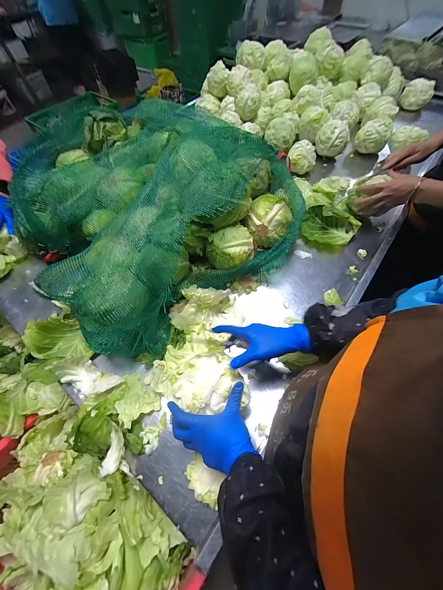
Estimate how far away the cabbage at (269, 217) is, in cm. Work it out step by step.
Endpoints: (269, 193), (269, 248)
Real size ≈ 14.9 cm
Size in pixels = 248 − 193 = 55 px
Focal length ≈ 220 px
Depth = focal length × real size / size in pixels = 220 × 14.9 / 55 = 59.6 cm
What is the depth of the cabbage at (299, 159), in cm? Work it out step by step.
Endpoints: (301, 140), (301, 175)
Real size ≈ 13.1 cm
Size in pixels = 175 − 140 = 35 px
Depth = focal length × real size / size in pixels = 220 × 13.1 / 35 = 82.3 cm
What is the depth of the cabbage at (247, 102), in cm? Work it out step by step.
Endpoints: (248, 83), (248, 121)
Real size ≈ 15.9 cm
Size in pixels = 121 − 83 = 38 px
Depth = focal length × real size / size in pixels = 220 × 15.9 / 38 = 92.1 cm
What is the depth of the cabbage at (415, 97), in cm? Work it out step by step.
Endpoints: (400, 95), (433, 94)
Real size ≈ 15.3 cm
Size in pixels = √((433 − 400)² + (95 − 94)²) = 33 px
Depth = focal length × real size / size in pixels = 220 × 15.3 / 33 = 102.0 cm
